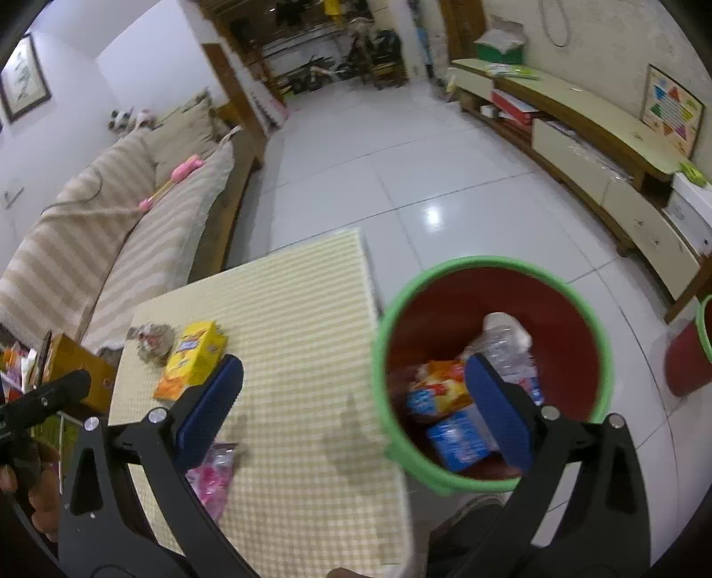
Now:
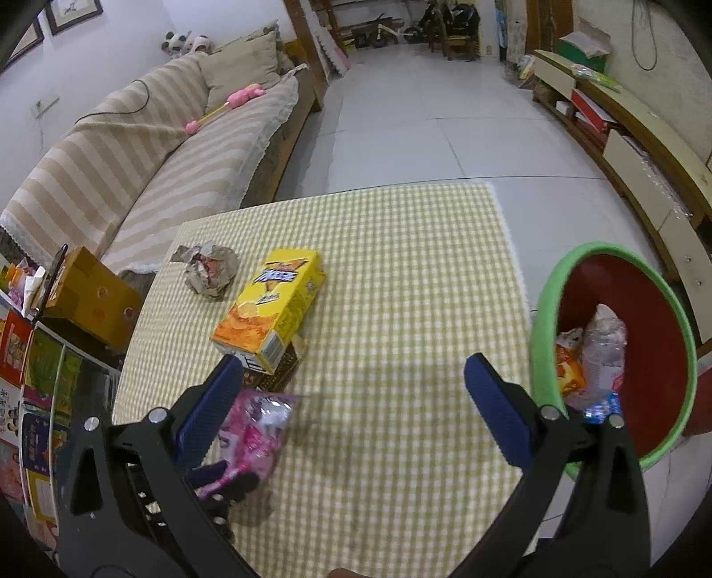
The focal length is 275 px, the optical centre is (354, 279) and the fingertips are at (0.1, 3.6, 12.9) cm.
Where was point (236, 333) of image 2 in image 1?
[167, 390]
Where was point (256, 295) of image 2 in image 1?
[177, 361]
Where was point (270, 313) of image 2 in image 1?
[184, 373]
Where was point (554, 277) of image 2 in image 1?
[385, 315]
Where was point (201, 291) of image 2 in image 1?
[149, 360]
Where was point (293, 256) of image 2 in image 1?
[197, 328]
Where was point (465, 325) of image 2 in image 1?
[327, 362]
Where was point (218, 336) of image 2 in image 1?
[157, 394]
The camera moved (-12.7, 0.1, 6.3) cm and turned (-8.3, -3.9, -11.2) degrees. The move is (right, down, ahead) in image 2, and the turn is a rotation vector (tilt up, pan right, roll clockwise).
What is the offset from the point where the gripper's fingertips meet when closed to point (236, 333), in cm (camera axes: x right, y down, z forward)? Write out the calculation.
Same point in image 1: (167, 390)
Lens distortion: too large to triangulate
Depth ≈ 21.4 cm
Right of the camera ≈ -9.9 cm
Down from the camera ≈ 4.6 cm
Offset = (right, down, depth) - fingertips = (-9.9, 4.6, 21.4) - (0.1, 3.6, 12.9) = (-10.0, 1.0, 8.5) cm
Between the fingers? no
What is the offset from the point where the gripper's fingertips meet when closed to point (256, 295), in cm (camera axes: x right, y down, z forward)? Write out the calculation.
Same point in image 1: (177, 361)
Lens distortion: too large to triangulate
Depth ≈ 24.3 cm
Right of the camera ≈ -9.0 cm
Down from the camera ≈ 1.5 cm
Offset = (right, down, depth) - fingertips = (-9.0, 1.5, 24.3) - (0.1, 3.6, 12.9) = (-9.1, -2.1, 11.4) cm
Between the fingers? no
